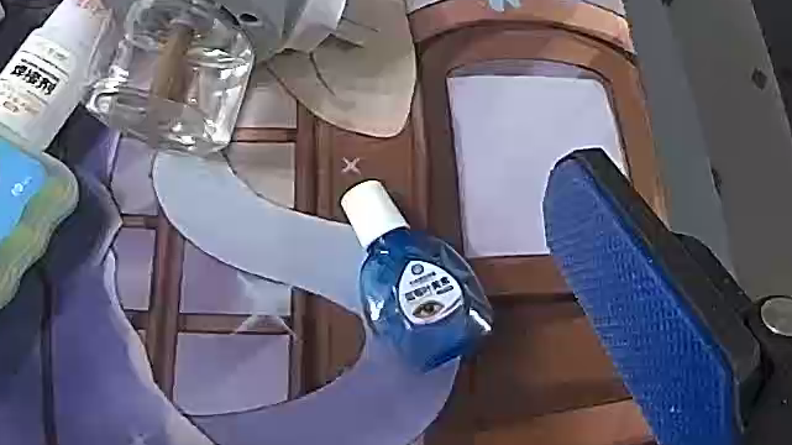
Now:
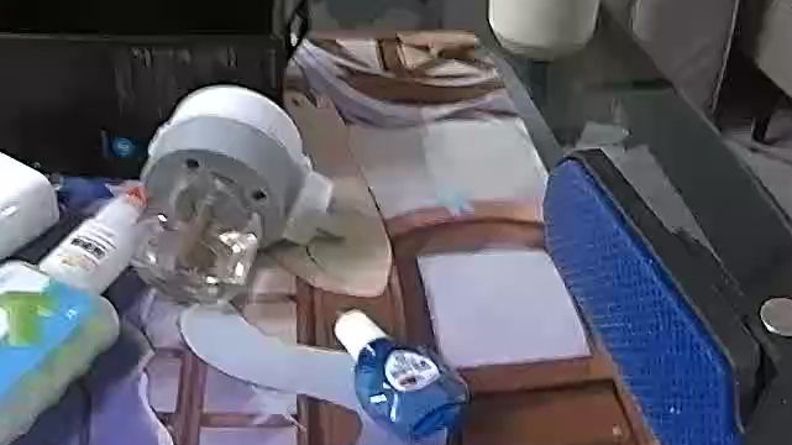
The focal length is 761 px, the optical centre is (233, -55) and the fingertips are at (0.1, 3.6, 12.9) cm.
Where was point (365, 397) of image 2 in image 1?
[371, 307]
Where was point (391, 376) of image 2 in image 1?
[404, 299]
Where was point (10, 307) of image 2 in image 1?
out of view
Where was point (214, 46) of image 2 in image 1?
out of view
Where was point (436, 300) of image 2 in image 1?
[465, 144]
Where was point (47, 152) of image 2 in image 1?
out of view
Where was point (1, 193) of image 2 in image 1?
out of view
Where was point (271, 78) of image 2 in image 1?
out of view
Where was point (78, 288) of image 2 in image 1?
[24, 146]
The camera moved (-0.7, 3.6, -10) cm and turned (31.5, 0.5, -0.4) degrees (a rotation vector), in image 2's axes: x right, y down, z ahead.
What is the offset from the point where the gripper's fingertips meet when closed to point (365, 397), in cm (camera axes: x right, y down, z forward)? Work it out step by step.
Same point in image 1: (371, 307)
Lens distortion: significant, but it mostly cancels in the depth
With the camera's turn undone = (371, 307) rotated by (-31.5, -0.5, 0.4) degrees = (446, 1114)
Shift in y = 1114 − 397 = 717 px
Pixels from centre = 1114 − (-55) = 1169 px
Depth = (focal length × move down − pixels from centre × move ahead) ÷ shift = (761 × 3.6 − 1169 × (-10)) ÷ 717 = (2739.6 − (-11690)) ÷ 717 = 14429.6 ÷ 717 = 20.1 cm
Right of the camera ≈ 4.1 cm
Down from the camera ≈ 13.8 cm
From the fingertips = (right, down, depth) − fingertips = (4.1, 13.8, 20.1) − (0.1, 3.6, 12.9) = (4.0, 10.2, 7.2) cm
Between the fingers? no
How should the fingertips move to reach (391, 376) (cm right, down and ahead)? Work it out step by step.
Same point in image 1: (404, 299)
Lens distortion: significant, but it mostly cancels in the depth
With the camera's turn undone = (404, 299) rotated by (-31.5, -0.5, 0.4) degrees = (498, 1092)
Shift in y = 1092 − 376 = 716 px
Pixels from centre = 1092 − (-55) = 1147 px
Depth = (focal length × move down − pixels from centre × move ahead) ÷ shift = (761 × 3.6 − 1147 × (-10)) ÷ 716 = (2739.6 − (-11470)) ÷ 716 = 14209.6 ÷ 716 = 19.8 cm
Right of the camera ≈ 4.7 cm
Down from the camera ≈ 12.9 cm
From the fingertips = (right, down, depth) − fingertips = (4.7, 12.9, 19.8) − (0.1, 3.6, 12.9) = (4.6, 9.3, 6.9) cm
Between the fingers? no
